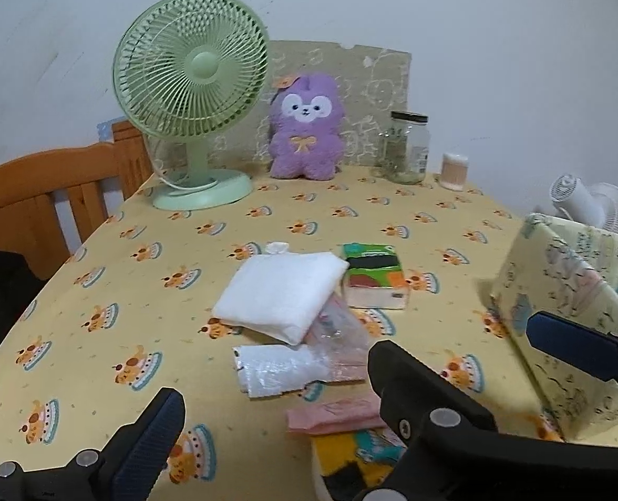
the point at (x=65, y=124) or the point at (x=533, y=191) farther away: the point at (x=533, y=191)
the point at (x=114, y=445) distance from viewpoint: 6.4 cm
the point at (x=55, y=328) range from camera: 22.5 cm
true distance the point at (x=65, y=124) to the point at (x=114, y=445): 79.8 cm
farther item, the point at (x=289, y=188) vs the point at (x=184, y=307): the point at (x=289, y=188)
